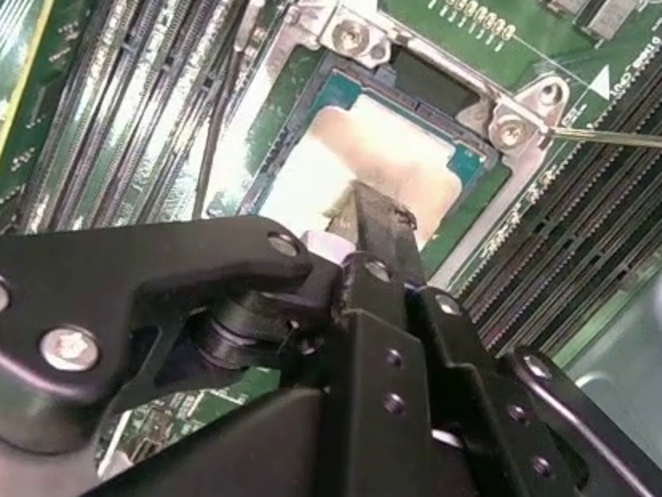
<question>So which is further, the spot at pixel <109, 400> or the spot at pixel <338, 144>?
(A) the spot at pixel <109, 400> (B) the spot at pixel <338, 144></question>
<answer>(B)</answer>
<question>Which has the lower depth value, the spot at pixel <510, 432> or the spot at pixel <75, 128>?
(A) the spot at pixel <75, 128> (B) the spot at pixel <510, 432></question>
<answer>(B)</answer>
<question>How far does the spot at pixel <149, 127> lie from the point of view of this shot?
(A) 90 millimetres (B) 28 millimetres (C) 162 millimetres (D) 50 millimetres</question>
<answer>(C)</answer>
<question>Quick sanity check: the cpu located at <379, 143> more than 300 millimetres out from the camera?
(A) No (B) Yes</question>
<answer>(A)</answer>
